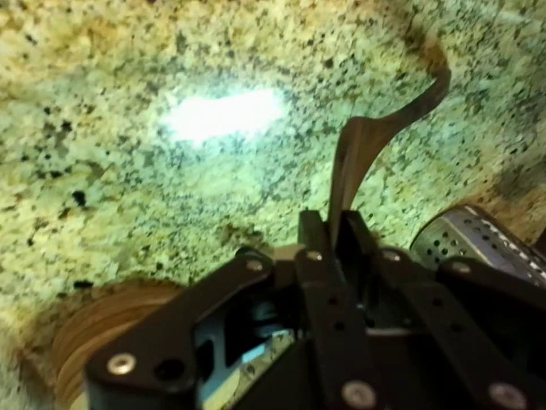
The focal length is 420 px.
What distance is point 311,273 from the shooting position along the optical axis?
0.116 metres

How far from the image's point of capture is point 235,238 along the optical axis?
16.92 inches

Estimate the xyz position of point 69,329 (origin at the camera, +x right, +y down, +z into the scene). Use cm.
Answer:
(-20.0, 12.3, 40.2)

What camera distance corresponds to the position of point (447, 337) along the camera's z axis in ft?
0.282

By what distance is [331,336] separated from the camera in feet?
0.281

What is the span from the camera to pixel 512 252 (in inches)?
19.19

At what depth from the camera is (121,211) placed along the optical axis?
35.6cm

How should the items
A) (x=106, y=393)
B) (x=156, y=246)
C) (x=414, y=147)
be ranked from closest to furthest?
(x=106, y=393)
(x=156, y=246)
(x=414, y=147)

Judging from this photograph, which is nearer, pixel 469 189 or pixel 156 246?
pixel 156 246

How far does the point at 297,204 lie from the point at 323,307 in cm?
33.6

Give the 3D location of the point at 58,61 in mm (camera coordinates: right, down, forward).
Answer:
(-138, -92, 263)

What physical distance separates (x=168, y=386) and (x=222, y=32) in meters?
0.265

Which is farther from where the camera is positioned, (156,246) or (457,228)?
(457,228)

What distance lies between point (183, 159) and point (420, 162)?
0.259 m

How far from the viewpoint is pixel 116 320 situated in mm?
398

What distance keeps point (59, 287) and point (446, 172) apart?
1.402 ft

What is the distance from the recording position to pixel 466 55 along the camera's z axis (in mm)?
389
